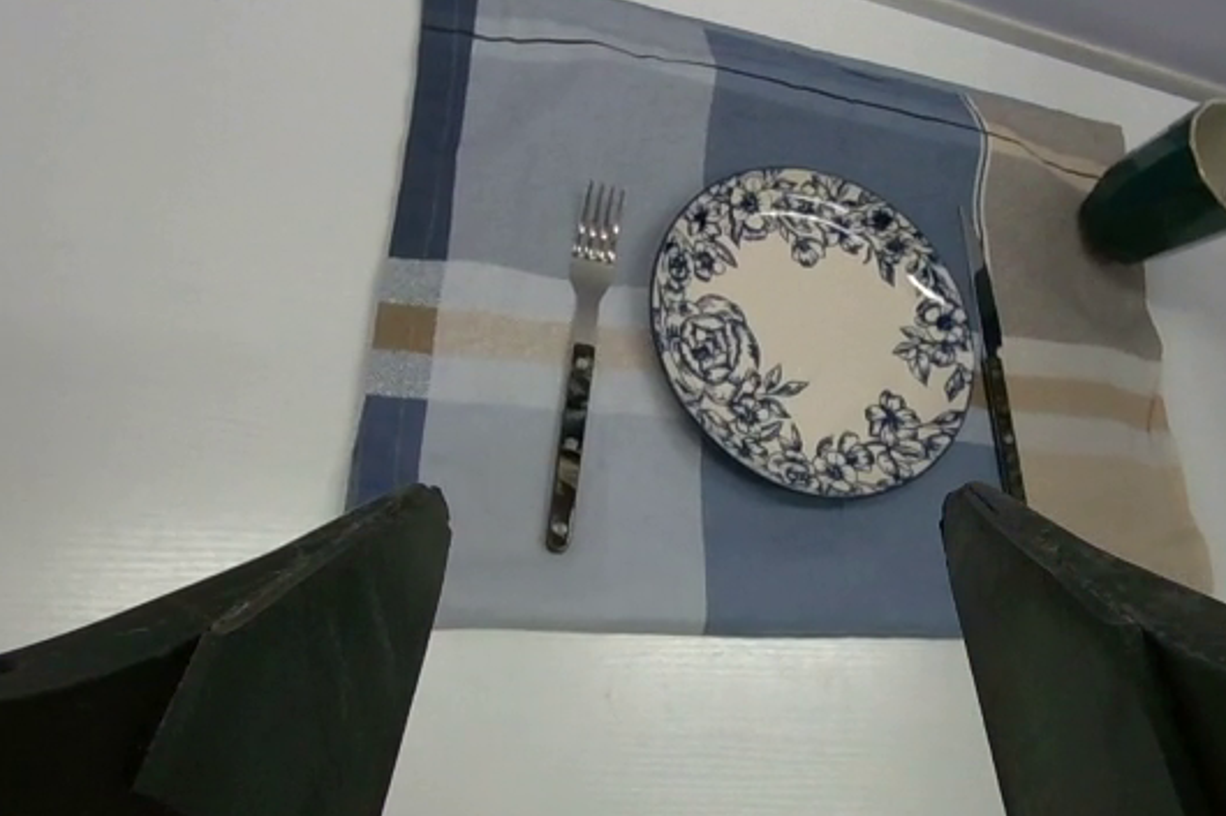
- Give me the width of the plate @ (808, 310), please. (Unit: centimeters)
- Roughly 21.4 cm
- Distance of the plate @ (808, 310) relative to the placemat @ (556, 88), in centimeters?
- Roughly 20.4 cm
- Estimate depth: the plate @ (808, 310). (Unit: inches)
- Roughly 22.1 in
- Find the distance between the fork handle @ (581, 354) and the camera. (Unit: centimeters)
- Roughly 50.0 cm
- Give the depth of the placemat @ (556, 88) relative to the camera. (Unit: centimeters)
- Roughly 54.7 cm
